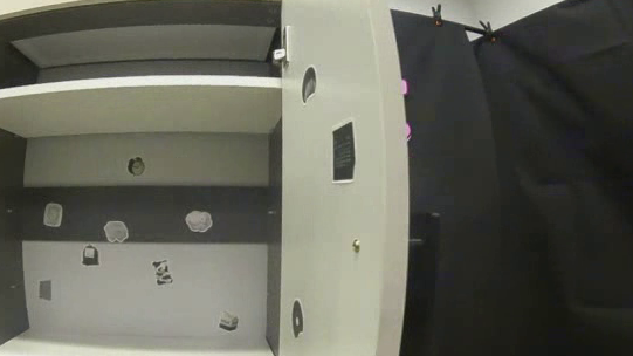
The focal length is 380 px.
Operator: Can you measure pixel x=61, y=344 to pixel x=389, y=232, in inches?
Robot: It comes to 13.4 in.
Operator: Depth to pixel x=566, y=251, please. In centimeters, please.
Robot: It's roughly 43.5 cm from the lens.
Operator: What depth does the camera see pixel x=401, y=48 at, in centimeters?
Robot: 55.2 cm.
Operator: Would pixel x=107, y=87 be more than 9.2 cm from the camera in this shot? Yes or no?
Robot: Yes.
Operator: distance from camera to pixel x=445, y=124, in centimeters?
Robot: Roughly 54.1 cm from the viewpoint.
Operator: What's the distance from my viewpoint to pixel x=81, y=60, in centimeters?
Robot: 32.1 cm, roughly.
